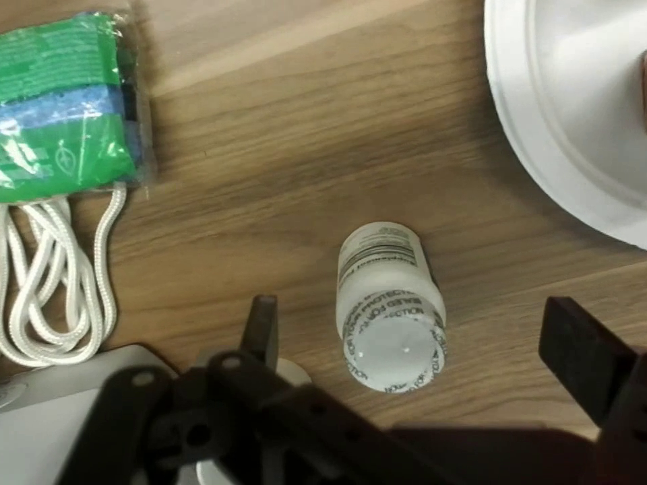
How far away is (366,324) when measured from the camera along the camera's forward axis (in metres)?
0.182

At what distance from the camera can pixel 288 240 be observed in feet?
0.854

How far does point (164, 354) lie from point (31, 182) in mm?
126

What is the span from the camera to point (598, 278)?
26.0 centimetres

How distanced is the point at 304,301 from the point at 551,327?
14.5cm

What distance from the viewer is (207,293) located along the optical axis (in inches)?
10.83

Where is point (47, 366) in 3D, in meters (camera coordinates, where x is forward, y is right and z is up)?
(0.293, -0.165, -0.074)

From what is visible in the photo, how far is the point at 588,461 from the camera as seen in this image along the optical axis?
7.6 cm

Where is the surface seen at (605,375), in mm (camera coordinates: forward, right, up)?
(126, 72, -34)

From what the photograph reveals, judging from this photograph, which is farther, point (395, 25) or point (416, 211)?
point (416, 211)

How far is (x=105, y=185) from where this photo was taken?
221 millimetres

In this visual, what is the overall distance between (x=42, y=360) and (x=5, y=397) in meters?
0.027

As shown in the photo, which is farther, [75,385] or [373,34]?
[75,385]

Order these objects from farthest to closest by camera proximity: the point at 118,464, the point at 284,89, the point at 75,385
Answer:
the point at 75,385
the point at 284,89
the point at 118,464

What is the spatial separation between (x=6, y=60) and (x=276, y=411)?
0.201 metres

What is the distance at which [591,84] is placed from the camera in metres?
0.222

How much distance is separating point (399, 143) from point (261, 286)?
10.6 cm

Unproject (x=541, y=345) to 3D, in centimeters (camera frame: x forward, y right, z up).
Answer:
(16.1, 7.1, -3.4)

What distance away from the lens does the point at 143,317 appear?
0.283 meters

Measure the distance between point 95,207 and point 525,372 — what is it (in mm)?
255

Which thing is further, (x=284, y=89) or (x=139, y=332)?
(x=139, y=332)

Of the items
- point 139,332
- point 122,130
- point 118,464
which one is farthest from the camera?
point 139,332

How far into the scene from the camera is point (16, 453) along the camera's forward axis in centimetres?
21.7
